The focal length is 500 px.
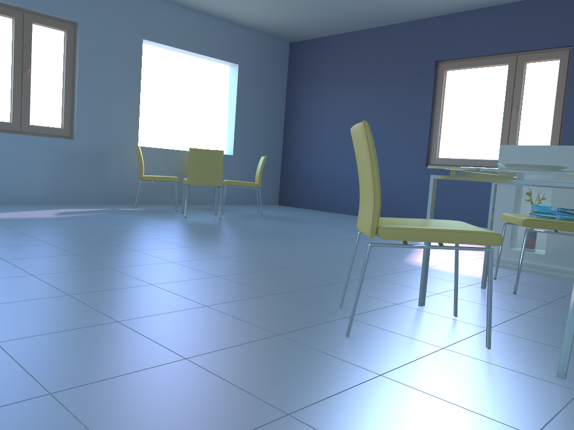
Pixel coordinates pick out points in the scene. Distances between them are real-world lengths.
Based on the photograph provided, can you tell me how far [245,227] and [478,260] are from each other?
6.63ft

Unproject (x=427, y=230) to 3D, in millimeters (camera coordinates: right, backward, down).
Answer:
(444, -1566, 50)

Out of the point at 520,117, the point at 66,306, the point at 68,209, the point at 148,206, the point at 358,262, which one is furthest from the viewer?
the point at 148,206

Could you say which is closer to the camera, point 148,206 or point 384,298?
point 384,298

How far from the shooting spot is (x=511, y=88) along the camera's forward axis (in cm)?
537

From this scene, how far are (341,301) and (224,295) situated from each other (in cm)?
48

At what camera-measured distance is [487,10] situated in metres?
5.49

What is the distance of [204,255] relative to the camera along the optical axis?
294cm

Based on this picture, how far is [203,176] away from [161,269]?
266cm

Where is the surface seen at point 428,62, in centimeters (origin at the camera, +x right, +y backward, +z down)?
(171, -600, -184)

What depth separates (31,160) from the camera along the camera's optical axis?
17.0 ft

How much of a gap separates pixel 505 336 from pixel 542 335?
165 mm

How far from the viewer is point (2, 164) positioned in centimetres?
498

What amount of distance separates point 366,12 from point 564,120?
2545 mm

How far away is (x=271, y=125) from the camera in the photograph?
7534 millimetres

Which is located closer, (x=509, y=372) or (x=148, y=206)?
(x=509, y=372)

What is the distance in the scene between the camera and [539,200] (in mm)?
3103

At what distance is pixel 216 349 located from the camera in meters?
1.43

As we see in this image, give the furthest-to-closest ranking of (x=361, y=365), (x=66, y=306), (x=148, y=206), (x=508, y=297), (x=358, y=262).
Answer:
(x=148, y=206) → (x=358, y=262) → (x=508, y=297) → (x=66, y=306) → (x=361, y=365)

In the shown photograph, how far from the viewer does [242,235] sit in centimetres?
394

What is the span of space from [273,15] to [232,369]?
19.2 ft

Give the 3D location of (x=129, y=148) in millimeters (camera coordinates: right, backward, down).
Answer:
(-1883, -5931, -793)

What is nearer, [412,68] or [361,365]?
[361,365]
